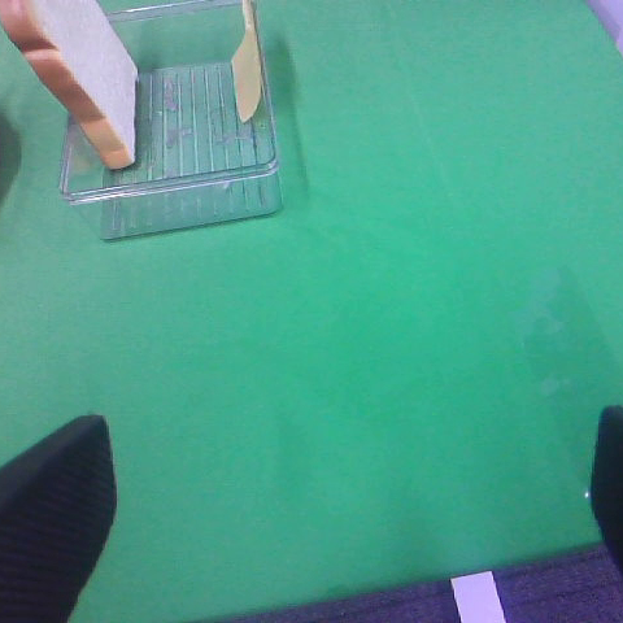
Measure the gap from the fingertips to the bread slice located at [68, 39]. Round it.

About 37 centimeters.

